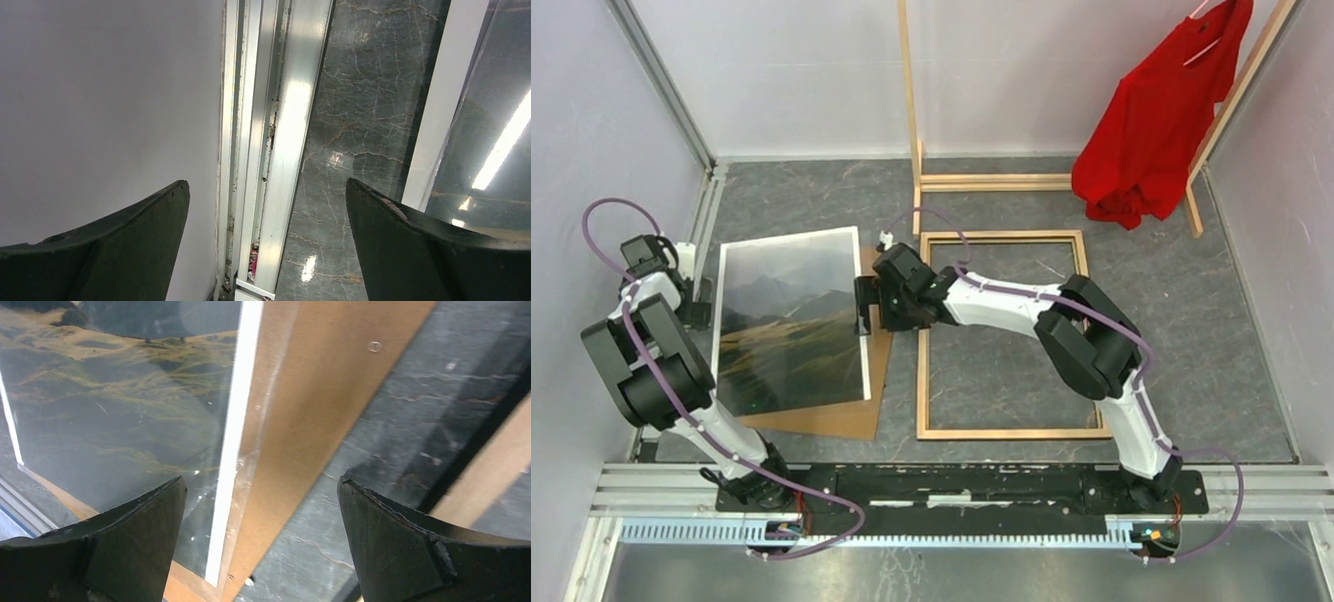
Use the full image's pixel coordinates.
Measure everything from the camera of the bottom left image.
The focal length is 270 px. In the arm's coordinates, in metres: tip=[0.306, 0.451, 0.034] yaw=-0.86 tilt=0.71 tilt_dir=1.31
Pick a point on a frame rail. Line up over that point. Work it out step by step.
Frame rail: at (495, 470)
Where the gripper would land: (276, 470)
Error right in the image ≈ 0.105 m
Error up in the image ≈ 0.018 m
Image right, in the arm's axes = (cos(yaw), sin(yaw)) = (cos(-0.86), sin(-0.86)) = (0.652, -0.758)
Image up, in the arm's axes = (-sin(yaw), cos(yaw)) = (0.758, 0.652)
Move = error right * image right + error up * image up = 0.105 * (0.652, -0.758) + 0.018 * (0.758, 0.652) = (0.082, -0.068) m
Goal = tip + move = (0.306, 0.451) + (0.082, -0.068) = (0.388, 0.383) m
Length of the move = sqrt(0.082^2 + (-0.068)^2) = 0.107 m
Already lined up (within 0.02 m)? 0.107 >= 0.02, so no
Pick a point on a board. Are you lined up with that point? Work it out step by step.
Board: at (313, 395)
Where the gripper would land: (276, 470)
Error right in the image ≈ 0.021 m
Error up in the image ≈ 0.046 m
Image right, in the arm's axes = (cos(yaw), sin(yaw)) = (cos(-0.86), sin(-0.86)) = (0.652, -0.758)
Image up, in the arm's axes = (-sin(yaw), cos(yaw)) = (0.758, 0.652)
Move = error right * image right + error up * image up = 0.021 * (0.652, -0.758) + 0.046 * (0.758, 0.652) = (0.049, 0.014) m
Goal = tip + move = (0.306, 0.451) + (0.049, 0.014) = (0.355, 0.465) m
Length of the move = sqrt(0.049^2 + 0.014^2) = 0.051 m
Lined up (within 0.02 m)? 0.051 >= 0.02, so no
